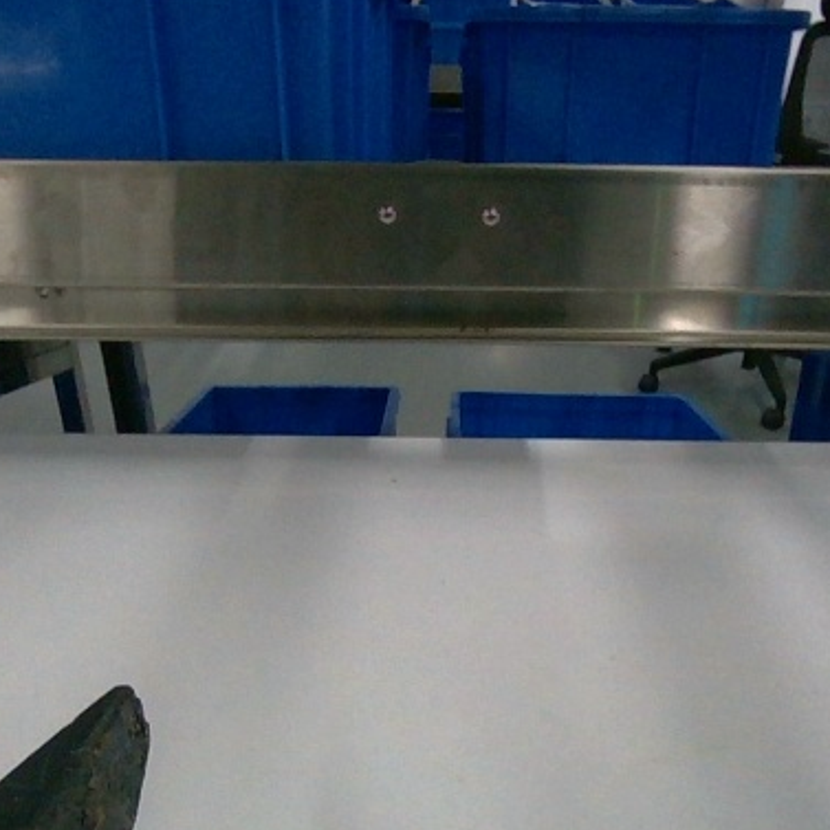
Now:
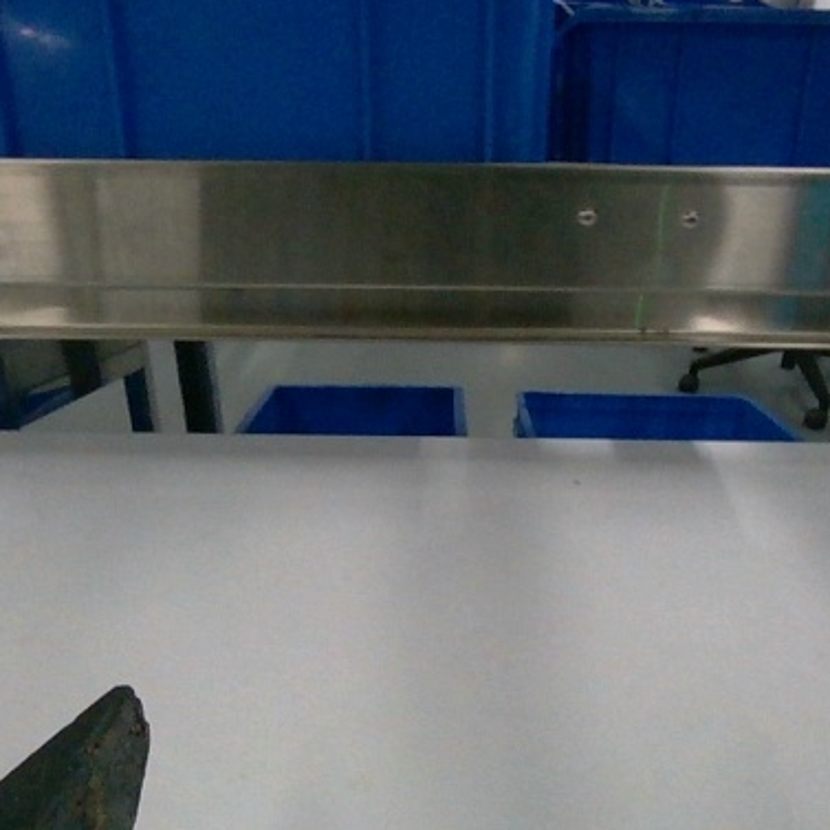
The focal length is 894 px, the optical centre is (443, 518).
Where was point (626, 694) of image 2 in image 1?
[372, 690]
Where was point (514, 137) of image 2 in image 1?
[314, 136]
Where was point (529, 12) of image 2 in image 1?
[313, 12]
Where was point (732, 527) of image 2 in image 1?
[538, 524]
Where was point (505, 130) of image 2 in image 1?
[302, 130]
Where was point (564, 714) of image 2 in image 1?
[304, 709]
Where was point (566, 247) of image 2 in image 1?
[366, 246]
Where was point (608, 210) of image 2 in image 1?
[404, 208]
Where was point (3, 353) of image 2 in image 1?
out of view
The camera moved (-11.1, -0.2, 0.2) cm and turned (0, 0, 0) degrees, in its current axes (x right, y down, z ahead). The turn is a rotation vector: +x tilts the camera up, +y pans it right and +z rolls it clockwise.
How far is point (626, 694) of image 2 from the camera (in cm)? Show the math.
Same point in image 1: (372, 690)
Lens distortion: small
With the camera's turn undone = (372, 690) rotated by (0, 0, 0) degrees = (372, 690)
Disparity in x = 372 - 626 = -254 px
Pixels from centre = 372 - 443 = -71 px
Depth = (focal length · move right - pixels from centre · move ahead) / disparity = (894 · (-11.1) - (-71) · 0.2) / (-254) = (-9923.4 - (-14.2)) / (-254) = -9909.2 / (-254) = 39.0 cm
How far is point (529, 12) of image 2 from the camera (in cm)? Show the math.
Same point in image 1: (313, 12)
Lens distortion: small
With the camera's turn undone = (313, 12) rotated by (0, 0, 0) degrees = (313, 12)
Disparity in x = 313 - 529 = -216 px
Pixels from centre = 313 - 443 = -130 px
Depth = (focal length · move right - pixels from centre · move ahead) / disparity = (894 · (-11.1) - (-130) · 0.2) / (-216) = (-9923.4 - (-26)) / (-216) = -9897.4 / (-216) = 45.8 cm
